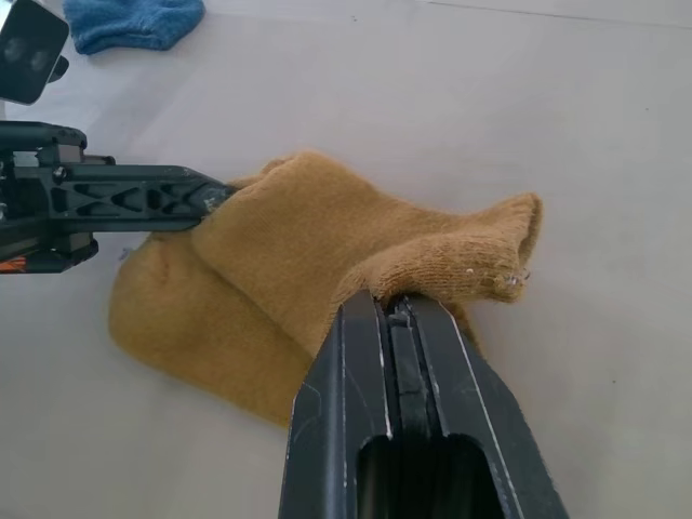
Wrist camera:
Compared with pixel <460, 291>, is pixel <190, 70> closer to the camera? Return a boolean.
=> false
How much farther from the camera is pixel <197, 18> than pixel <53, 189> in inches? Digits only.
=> 5.0
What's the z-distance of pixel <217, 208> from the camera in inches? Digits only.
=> 6.5
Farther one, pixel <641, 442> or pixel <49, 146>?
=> pixel <49, 146>
